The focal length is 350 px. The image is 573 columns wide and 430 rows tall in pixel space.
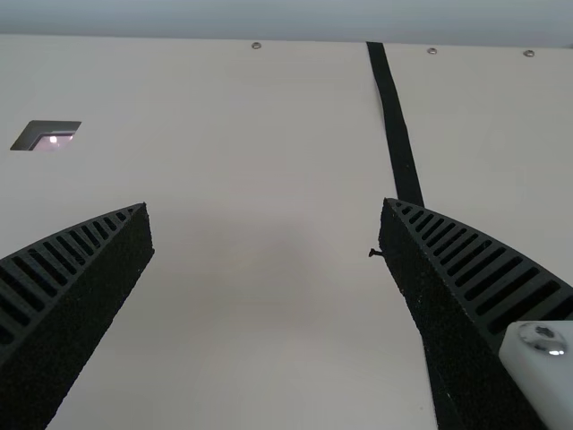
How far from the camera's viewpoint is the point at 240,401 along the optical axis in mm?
240

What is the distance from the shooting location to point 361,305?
280mm

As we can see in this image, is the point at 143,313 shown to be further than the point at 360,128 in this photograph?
No

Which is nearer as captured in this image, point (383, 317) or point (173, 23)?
point (383, 317)

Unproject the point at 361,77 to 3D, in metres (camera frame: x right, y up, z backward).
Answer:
(0.099, 0.183, -0.468)

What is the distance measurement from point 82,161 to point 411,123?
371mm

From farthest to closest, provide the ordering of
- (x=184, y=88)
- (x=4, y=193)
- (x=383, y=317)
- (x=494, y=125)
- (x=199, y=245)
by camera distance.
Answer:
(x=184, y=88), (x=494, y=125), (x=4, y=193), (x=199, y=245), (x=383, y=317)

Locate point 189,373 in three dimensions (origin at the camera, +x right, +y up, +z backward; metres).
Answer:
(-0.070, -0.114, -0.251)

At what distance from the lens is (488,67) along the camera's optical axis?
18.95 inches

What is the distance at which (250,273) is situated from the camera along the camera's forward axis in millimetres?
298

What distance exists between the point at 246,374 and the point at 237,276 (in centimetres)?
7.8

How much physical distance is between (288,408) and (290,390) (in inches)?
0.46

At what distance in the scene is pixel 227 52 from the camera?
0.51 m

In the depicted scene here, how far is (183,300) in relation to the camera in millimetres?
283

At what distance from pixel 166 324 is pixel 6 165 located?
10.64 inches

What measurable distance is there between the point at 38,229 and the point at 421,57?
0.51 metres

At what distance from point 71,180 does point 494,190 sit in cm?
43.3

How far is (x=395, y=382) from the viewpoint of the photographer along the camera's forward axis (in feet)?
0.81

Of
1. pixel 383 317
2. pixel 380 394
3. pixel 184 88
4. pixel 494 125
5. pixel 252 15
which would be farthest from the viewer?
pixel 252 15

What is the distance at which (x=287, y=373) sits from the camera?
25.0cm

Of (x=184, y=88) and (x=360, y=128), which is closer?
(x=360, y=128)

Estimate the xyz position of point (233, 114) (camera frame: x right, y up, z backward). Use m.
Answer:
(-0.065, 0.121, -0.423)

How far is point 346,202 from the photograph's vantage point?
343mm
